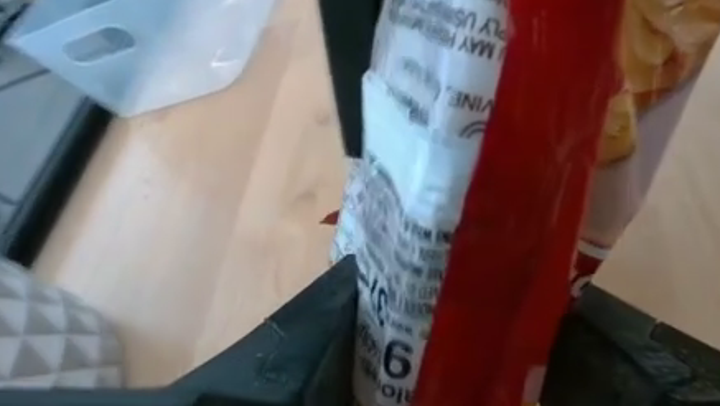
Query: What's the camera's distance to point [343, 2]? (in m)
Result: roughly 0.090 m
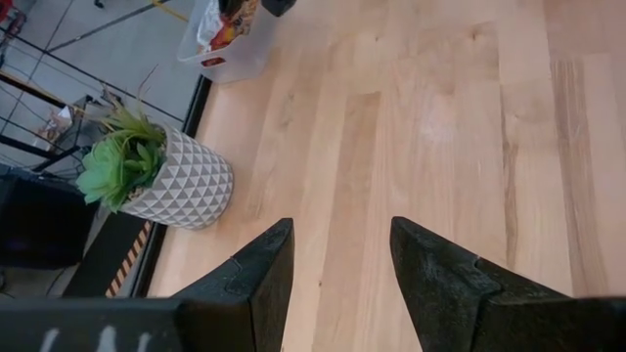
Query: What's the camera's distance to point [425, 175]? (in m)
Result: roughly 0.356 m
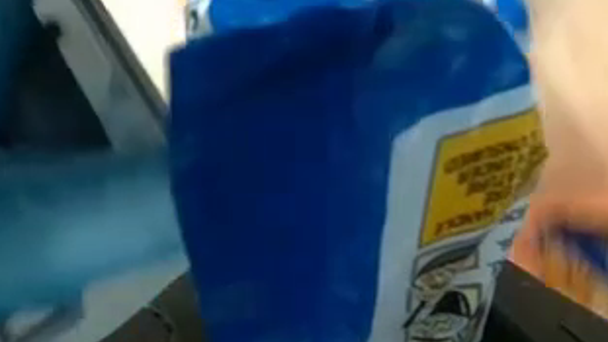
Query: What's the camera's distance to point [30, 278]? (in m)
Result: roughly 0.738 m
